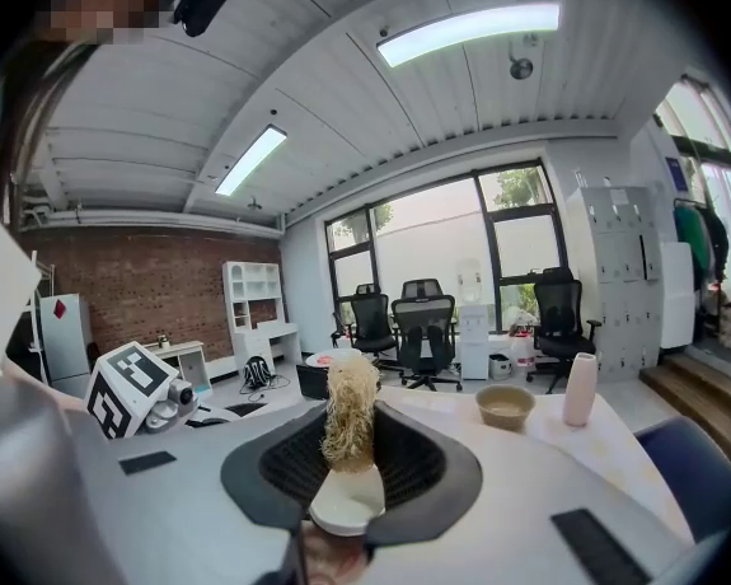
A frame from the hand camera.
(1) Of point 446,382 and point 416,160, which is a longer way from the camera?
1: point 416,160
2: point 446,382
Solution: 1
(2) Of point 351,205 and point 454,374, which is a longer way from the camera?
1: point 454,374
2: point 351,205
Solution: 2
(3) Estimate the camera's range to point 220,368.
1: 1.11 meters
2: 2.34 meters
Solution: 2
